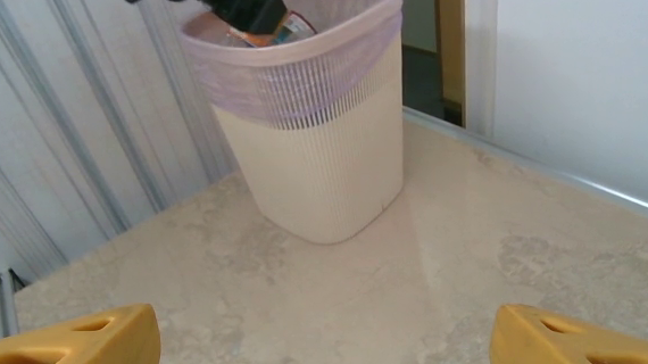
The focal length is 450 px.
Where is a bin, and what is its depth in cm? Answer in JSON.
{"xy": [307, 109], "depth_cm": 49.5}
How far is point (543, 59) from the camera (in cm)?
69.3
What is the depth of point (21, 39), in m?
0.624
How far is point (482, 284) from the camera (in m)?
0.529
